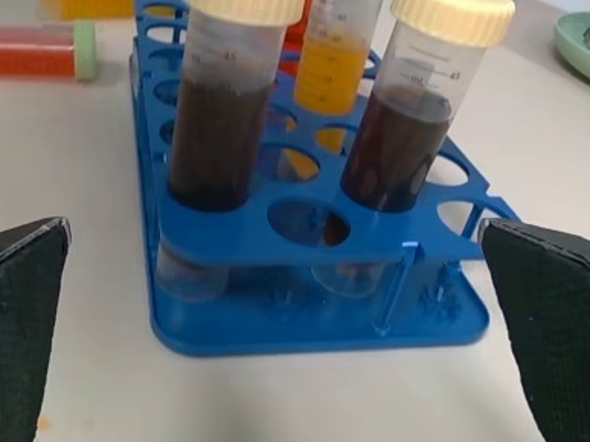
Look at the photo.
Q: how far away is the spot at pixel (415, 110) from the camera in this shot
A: 0.192 meters
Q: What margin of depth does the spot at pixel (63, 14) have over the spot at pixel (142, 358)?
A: 0.205 meters
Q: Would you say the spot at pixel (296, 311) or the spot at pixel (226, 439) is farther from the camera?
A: the spot at pixel (296, 311)
